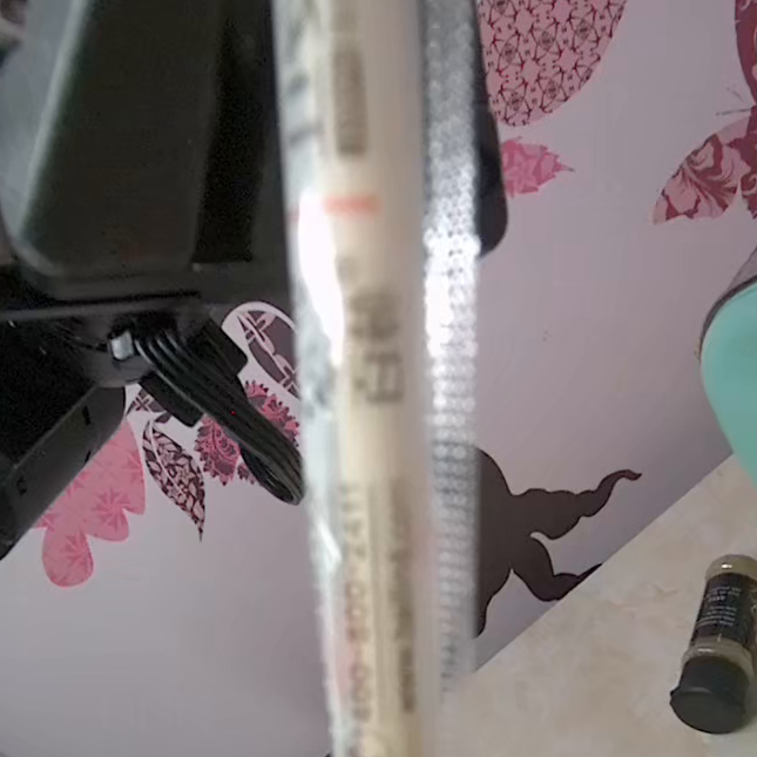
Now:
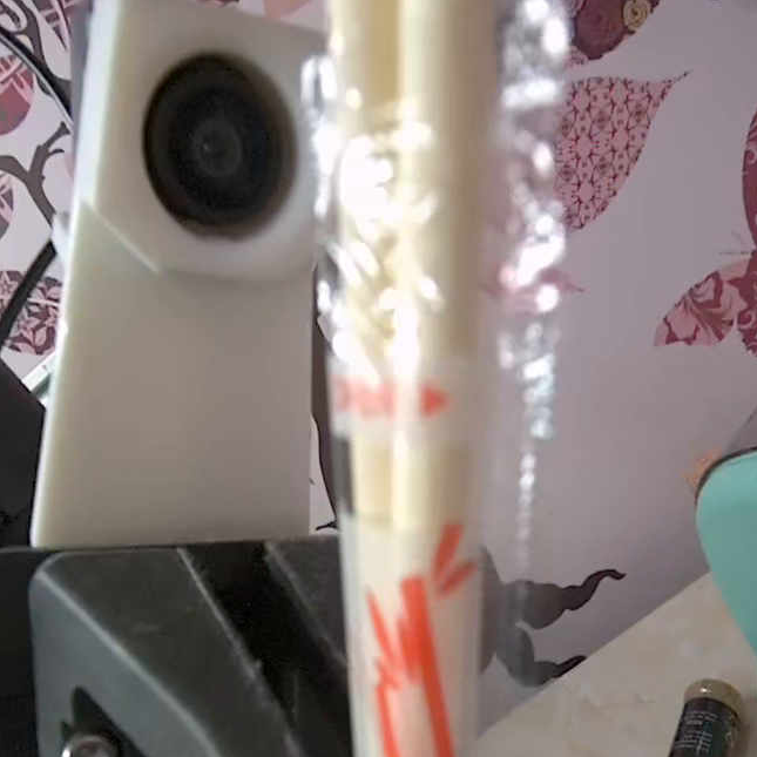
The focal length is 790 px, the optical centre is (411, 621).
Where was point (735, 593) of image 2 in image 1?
[752, 452]
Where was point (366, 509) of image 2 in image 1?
moved
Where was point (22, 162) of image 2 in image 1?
out of view
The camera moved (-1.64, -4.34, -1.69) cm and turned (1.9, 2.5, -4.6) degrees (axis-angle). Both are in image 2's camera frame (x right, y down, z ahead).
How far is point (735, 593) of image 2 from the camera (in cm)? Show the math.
Match in image 1: (752, 452)
Lens distortion: small, but non-square pixels can throw off triangulation
Depth ≈ 45.9 cm
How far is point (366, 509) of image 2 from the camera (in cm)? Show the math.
Match in image 1: it moved, so can't triangulate
Depth ≈ 6.3 cm
